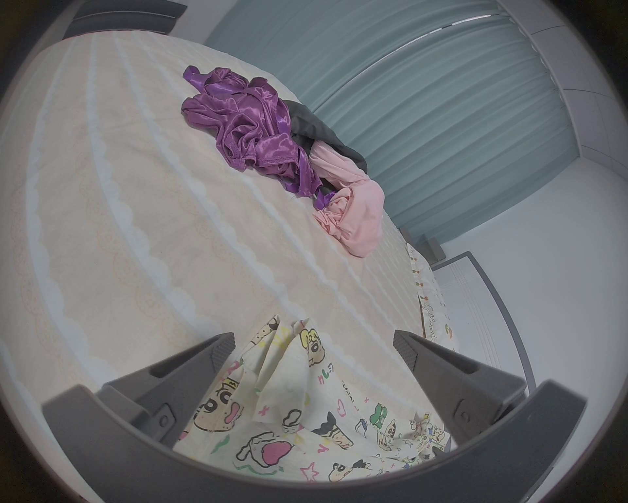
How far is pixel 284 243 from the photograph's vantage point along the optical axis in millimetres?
216

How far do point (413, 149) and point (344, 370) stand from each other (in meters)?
1.51

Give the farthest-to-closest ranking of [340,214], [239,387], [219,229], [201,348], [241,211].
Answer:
[340,214] > [241,211] > [219,229] > [239,387] > [201,348]

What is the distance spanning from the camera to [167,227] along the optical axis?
0.377ft

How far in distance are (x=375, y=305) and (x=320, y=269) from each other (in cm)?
17.3

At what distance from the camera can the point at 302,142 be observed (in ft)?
0.99

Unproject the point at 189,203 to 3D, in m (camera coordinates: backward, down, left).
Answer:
(-0.139, -0.047, 0.120)

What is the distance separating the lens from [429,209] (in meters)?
1.31

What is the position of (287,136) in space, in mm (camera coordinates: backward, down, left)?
(-240, -185, 41)

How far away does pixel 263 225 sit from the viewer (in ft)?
0.67

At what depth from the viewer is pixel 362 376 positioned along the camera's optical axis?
208mm

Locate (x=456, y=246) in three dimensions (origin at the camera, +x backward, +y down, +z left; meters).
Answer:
(-1.228, -0.042, -1.277)

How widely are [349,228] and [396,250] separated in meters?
0.60

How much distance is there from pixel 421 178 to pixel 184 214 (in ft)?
5.16

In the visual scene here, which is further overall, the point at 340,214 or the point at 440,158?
the point at 440,158

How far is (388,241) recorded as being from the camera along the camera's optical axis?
0.73m

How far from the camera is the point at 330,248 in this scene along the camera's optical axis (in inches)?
11.65

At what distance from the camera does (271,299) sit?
0.17 meters

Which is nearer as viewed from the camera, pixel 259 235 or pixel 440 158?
pixel 259 235

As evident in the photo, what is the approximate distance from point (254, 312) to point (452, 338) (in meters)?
0.84

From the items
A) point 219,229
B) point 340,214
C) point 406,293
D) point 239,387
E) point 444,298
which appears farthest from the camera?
point 444,298

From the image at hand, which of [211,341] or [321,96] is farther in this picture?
[321,96]

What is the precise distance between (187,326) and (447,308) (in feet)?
4.19
